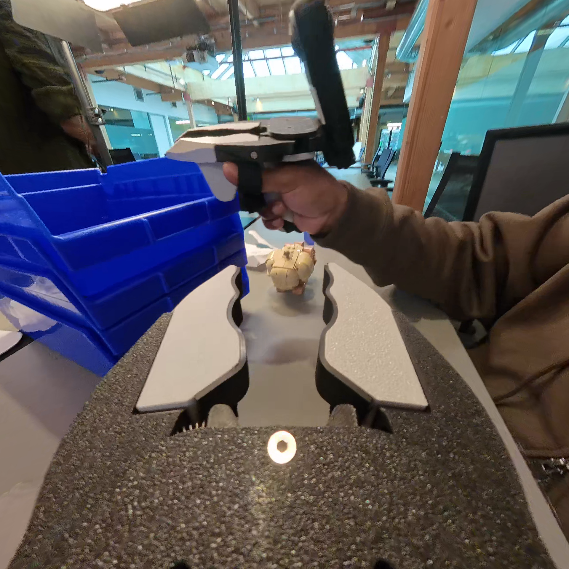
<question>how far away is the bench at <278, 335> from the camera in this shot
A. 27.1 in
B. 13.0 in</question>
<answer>B</answer>
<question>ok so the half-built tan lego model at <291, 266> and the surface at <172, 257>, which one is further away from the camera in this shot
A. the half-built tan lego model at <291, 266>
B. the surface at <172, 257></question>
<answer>A</answer>
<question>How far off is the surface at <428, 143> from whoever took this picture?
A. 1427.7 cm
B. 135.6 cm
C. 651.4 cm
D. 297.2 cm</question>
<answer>B</answer>
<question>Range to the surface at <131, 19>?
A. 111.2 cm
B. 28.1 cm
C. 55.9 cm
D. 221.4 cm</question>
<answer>C</answer>
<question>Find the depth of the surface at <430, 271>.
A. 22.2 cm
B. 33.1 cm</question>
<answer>B</answer>
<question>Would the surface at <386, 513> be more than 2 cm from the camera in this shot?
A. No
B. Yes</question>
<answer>B</answer>
